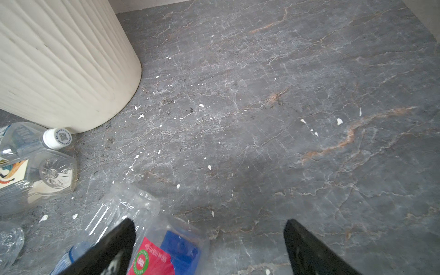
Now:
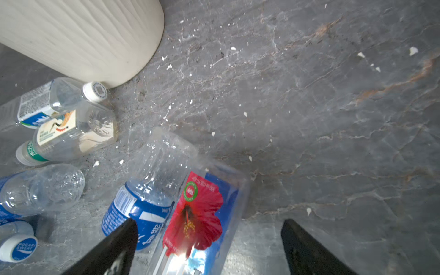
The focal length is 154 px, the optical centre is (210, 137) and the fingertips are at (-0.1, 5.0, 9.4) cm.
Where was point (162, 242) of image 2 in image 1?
out of view
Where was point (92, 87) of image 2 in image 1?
[55, 134]
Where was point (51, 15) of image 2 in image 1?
[18, 72]
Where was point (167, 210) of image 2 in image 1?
out of view
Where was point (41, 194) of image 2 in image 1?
out of view
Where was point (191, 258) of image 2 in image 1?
out of view
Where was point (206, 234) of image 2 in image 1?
out of view
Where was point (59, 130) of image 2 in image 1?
[2, 182]
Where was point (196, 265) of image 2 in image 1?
out of view
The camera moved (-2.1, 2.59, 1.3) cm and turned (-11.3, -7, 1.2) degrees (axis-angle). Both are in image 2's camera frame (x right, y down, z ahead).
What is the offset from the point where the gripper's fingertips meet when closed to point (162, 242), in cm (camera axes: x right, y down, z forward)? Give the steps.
Match in image 1: out of view, so can't triangulate
Depth by eye ≈ 13.8 cm
Right of the camera ≈ -4.3 cm
Down from the camera ≈ 8.9 cm
Offset = (right, down, depth) − fingertips = (-4.3, 8.9, 13.8) − (-0.1, 5.0, 9.4) = (-4.2, 3.9, 4.4) cm
Would closing now pinch that exact spot? no
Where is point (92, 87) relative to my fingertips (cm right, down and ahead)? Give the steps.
Match in image 1: (55, 134)
Lens distortion: small, but non-square pixels can throw off triangulation
Depth by eye ≈ 24.3 cm
Right of the camera ≈ -18.5 cm
Down from the camera ≈ -7.4 cm
Offset = (right, down, depth) − fingertips = (-18.5, -7.4, 24.3) − (-0.1, 5.0, 9.4) = (-18.4, -12.4, 14.9) cm
Would closing now pinch that exact spot? no
